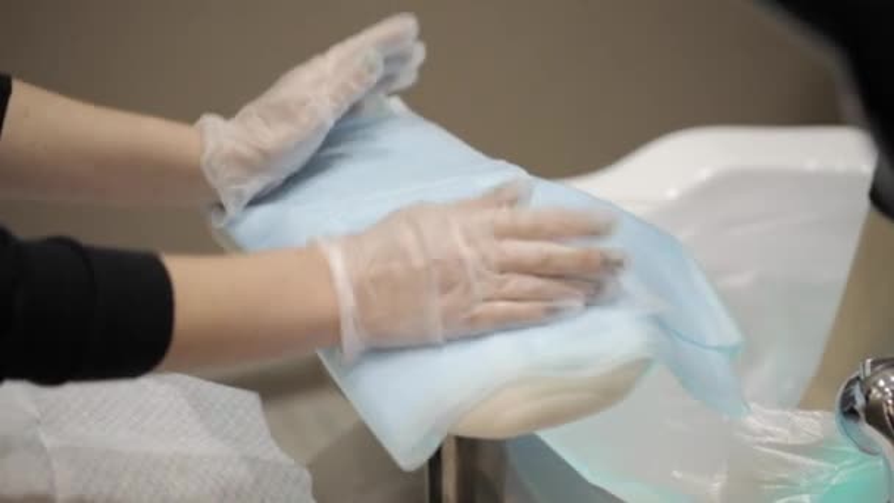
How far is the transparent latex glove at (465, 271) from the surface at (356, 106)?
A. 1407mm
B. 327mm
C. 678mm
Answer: B. 327mm
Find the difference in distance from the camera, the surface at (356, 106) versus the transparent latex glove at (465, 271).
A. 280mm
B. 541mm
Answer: A. 280mm
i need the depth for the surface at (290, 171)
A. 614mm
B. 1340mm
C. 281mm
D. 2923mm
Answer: B. 1340mm
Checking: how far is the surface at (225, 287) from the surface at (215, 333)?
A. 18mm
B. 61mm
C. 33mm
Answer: C. 33mm
